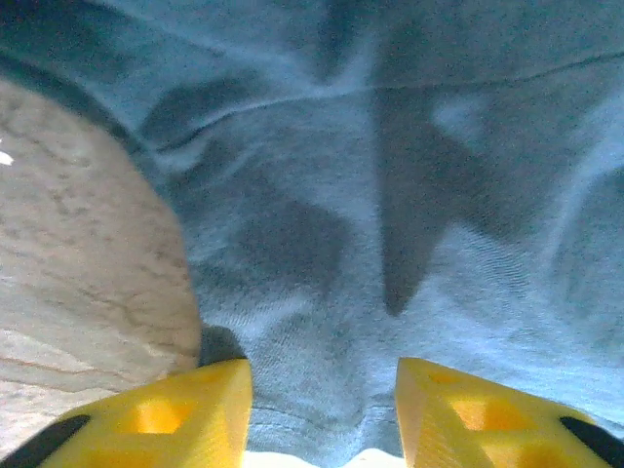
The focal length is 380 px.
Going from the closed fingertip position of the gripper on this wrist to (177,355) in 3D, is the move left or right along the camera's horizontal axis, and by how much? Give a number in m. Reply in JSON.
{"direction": "left", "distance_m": 0.032}

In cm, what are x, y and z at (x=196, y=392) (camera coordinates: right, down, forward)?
(-2.3, 3.0, 7.2)

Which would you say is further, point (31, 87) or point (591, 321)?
point (591, 321)

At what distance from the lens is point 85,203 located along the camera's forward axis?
0.203 ft

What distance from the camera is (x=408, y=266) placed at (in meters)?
0.086

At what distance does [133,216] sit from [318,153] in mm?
34

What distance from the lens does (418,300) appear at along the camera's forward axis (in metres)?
0.092

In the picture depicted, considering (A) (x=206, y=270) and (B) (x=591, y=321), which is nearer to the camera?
(A) (x=206, y=270)

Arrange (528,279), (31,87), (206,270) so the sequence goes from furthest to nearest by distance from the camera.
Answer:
(528,279) → (206,270) → (31,87)

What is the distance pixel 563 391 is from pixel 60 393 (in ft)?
0.463

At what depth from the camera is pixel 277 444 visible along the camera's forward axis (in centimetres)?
10.8

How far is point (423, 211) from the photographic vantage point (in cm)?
8.0

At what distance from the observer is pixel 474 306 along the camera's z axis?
9.1cm

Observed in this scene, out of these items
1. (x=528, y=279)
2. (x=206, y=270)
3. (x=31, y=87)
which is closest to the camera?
(x=31, y=87)

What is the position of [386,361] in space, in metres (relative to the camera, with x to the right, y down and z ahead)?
(0.019, 0.034, 0.103)

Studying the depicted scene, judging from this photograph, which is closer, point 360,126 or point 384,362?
point 360,126

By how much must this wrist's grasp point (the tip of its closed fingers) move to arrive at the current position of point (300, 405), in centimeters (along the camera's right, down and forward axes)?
(-0.6, 1.0, 0.9)

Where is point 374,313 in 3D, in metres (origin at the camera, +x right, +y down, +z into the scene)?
(0.014, 0.019, 0.092)

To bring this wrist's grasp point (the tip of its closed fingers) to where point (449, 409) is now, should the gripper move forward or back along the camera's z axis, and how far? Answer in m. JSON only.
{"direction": "back", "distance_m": 0.028}

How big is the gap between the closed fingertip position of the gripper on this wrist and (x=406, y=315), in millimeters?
26

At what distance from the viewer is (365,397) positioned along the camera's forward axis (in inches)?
4.32

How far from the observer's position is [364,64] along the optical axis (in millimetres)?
63

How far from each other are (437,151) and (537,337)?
6.2 cm

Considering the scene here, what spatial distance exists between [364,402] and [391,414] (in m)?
0.014

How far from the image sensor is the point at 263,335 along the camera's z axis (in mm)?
87

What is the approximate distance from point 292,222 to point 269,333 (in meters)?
0.028

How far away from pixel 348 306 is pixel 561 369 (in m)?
0.073
